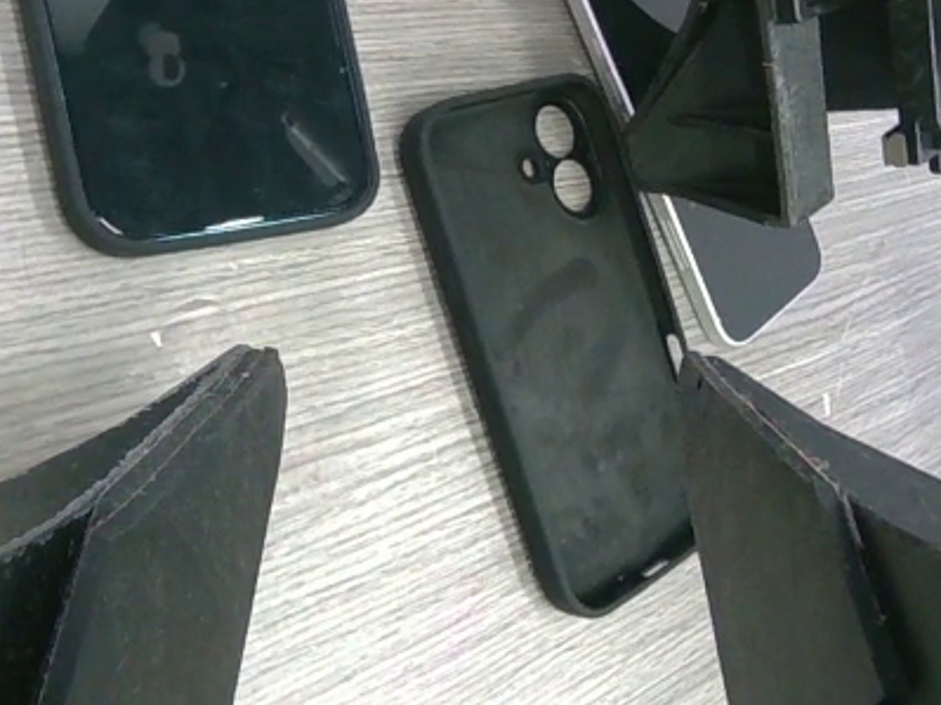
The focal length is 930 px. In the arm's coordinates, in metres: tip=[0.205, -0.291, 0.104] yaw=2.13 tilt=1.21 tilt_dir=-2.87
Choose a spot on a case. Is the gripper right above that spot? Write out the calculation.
Case: pixel (557, 383)
Spot straight below the gripper: (256, 418)
Offset right in the picture ~ 0.090 m
Offset up in the picture ~ 0.014 m
Picture right, in the arm's axes = (cos(yaw), sin(yaw)) = (cos(2.13), sin(2.13)) = (-0.531, 0.848)
Picture up, in the arm's axes = (-sin(yaw), cos(yaw)) = (-0.848, -0.531)
Move = offset right * picture right + offset up * picture up = 0.090 * (-0.531, 0.848) + 0.014 * (-0.848, -0.531) = (-0.060, 0.069) m
New position = tip + move = (0.205, -0.291) + (-0.060, 0.069) = (0.145, -0.222) m
Distance to move = sqrt((-0.060)**2 + 0.069**2) = 0.091 m
Lined up (within 0.02 m)? 0.091 >= 0.02, so no
